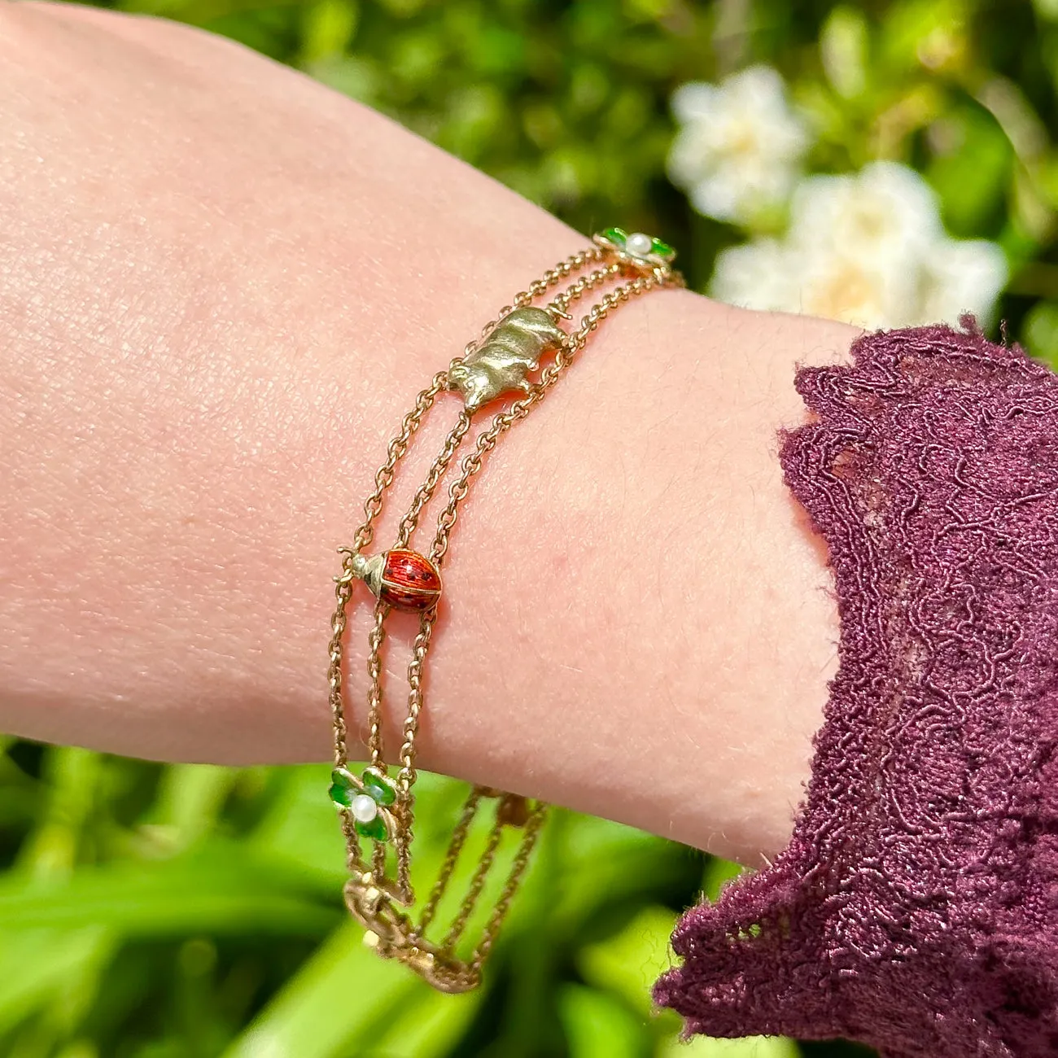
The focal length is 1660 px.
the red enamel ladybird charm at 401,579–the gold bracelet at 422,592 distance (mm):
2
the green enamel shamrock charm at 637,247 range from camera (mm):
170
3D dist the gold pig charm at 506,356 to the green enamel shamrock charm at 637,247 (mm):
26
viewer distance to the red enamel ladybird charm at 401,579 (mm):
144
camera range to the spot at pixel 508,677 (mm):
149
